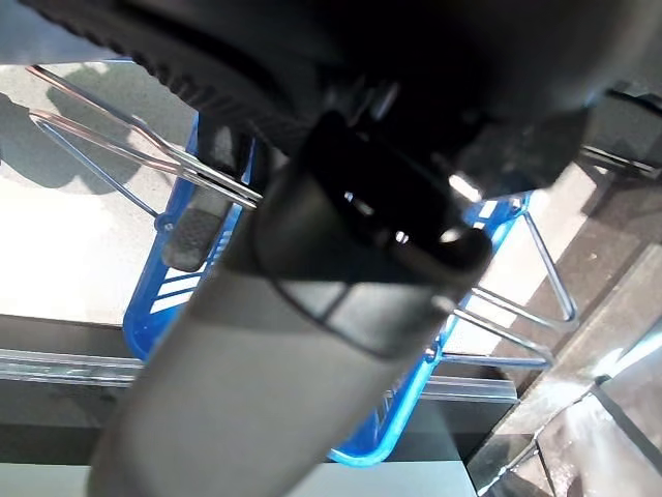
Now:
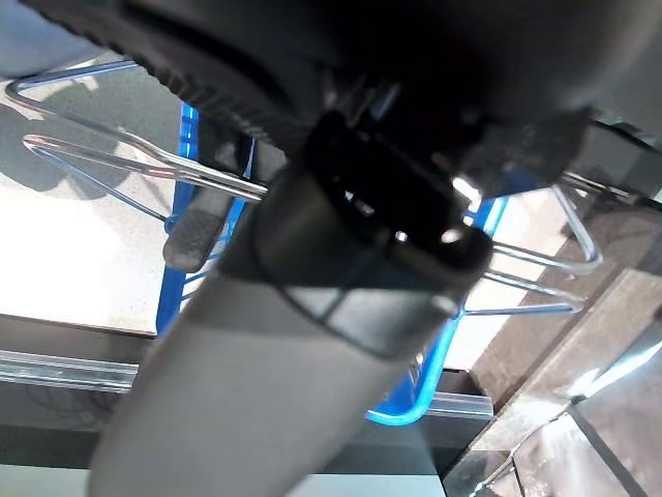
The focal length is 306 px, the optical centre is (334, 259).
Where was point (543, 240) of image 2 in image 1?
[563, 220]
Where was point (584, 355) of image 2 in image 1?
[609, 335]
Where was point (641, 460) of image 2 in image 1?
out of view
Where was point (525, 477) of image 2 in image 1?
[551, 459]
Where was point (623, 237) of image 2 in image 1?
[646, 213]
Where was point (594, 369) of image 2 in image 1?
[618, 348]
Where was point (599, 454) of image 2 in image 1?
[625, 432]
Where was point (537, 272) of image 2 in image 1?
[558, 253]
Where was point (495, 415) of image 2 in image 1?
[519, 398]
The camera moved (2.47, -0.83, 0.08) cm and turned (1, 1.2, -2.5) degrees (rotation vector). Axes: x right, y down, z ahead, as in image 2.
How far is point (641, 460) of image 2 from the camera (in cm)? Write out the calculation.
Match in image 1: out of view, so can't triangulate
Depth by eye ~ 57.1 cm
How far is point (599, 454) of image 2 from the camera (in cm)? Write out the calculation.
Match in image 1: (625, 432)
Lens distortion: too large to triangulate
Depth by eye ~ 63.6 cm
